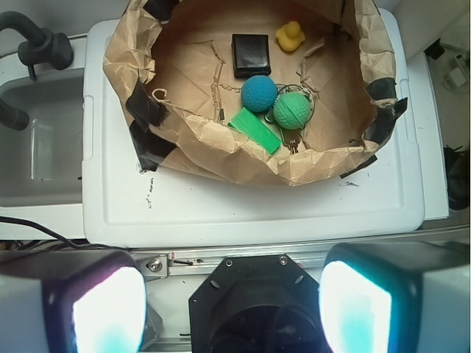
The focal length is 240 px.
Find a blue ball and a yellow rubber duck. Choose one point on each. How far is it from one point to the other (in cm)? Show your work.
Blue ball: pixel (259, 92), depth ≈ 27.5 cm
Yellow rubber duck: pixel (290, 36), depth ≈ 30.1 cm
Gap across the image ≈ 9.4 cm
Depth gap = 30.1 − 27.5 = 2.6 cm
Distance = √(gap across the image² + depth gap²) = √(9.4² + 2.6²) = 9.8 cm
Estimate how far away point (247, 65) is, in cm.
29.6
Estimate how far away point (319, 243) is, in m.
0.295
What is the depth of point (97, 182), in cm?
31.1
